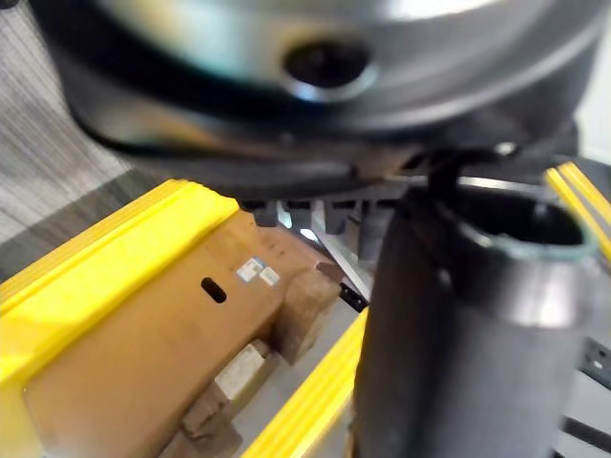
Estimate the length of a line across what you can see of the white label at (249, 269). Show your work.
Real span ≈ 5.7 cm
Endpoints: (241, 278), (259, 260)
Apparent span = √((259 − 241)² + (278 − 260)²) = 25 px
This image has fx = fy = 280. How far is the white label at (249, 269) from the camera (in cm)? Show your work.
Depth = focal length × real span / apparent span = 280 × 5.7 / 25 = 63.8 cm
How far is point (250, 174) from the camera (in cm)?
6.2
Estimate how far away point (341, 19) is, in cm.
3.8
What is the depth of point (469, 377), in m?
0.042
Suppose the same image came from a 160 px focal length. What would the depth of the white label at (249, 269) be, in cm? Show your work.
Depth = focal length × real span / apparent span = 160 × 5.7 / 25 = 36.5 cm
